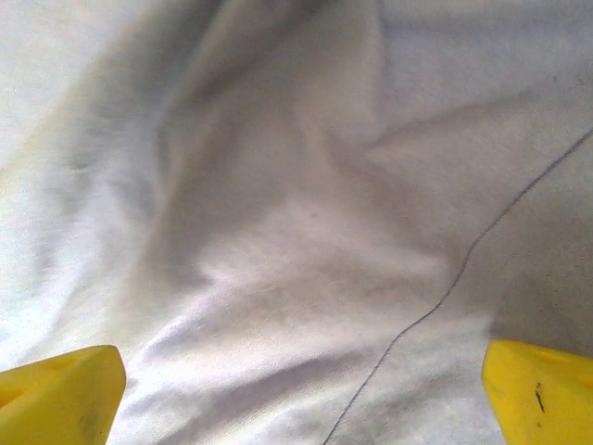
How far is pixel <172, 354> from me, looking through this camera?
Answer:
Roughly 0.141 meters.
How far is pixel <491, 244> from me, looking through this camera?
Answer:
Roughly 0.101 meters.
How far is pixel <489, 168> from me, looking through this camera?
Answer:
Roughly 0.098 meters.
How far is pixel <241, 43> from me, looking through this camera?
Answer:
Roughly 0.112 meters.
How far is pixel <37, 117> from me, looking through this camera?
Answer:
Roughly 0.141 meters.
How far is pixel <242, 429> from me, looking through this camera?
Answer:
Roughly 0.137 meters.
